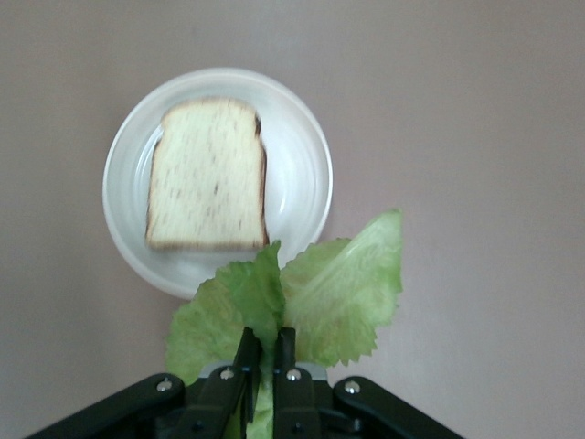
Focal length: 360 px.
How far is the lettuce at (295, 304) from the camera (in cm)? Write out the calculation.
Real size: about 6.5 cm
Opposite edges: (256, 257), (344, 363)
Apparent size = sqrt((344 - 256)^2 + (363 - 257)^2) = 138 px
Distance = focal length * real size / apparent size = 360 * 6.5 / 138 = 17.0 cm
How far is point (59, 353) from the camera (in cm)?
31.7
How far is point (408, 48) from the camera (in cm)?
33.7
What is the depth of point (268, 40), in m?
0.344
